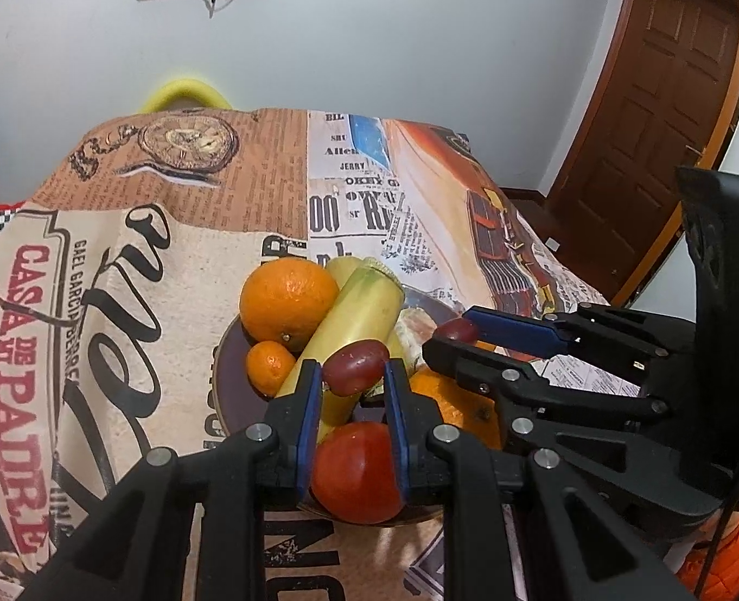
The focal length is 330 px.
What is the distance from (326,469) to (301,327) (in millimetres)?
86

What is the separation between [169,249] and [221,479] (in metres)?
0.238

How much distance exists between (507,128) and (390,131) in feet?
4.696

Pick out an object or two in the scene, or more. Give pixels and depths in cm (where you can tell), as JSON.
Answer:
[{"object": "tablecloth", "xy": [84, 314], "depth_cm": 15.9}, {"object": "dark red oval fruit", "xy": [357, 371], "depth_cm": 12.0}, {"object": "red tomato", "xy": [357, 472], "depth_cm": 12.2}, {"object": "dark plate", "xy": [227, 359], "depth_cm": 18.5}, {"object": "brown door", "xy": [654, 152]}]

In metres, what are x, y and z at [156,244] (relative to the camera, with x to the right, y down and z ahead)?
(-0.172, -0.043, 0.227)

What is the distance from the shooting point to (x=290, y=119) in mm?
432

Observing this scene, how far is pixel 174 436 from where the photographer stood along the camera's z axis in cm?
15.5

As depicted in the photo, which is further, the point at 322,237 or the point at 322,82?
the point at 322,82

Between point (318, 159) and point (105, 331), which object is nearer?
point (105, 331)

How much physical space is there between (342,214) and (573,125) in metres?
2.073

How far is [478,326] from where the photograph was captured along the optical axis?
6.56 inches

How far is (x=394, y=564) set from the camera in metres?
0.137

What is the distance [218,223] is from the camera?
28.3cm

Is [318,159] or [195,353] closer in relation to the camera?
[195,353]

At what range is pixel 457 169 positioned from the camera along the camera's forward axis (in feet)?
1.426

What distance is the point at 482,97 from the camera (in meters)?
1.304

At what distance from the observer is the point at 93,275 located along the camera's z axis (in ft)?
0.639

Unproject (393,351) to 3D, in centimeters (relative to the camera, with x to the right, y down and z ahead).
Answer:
(1.5, 3.1, 20.0)
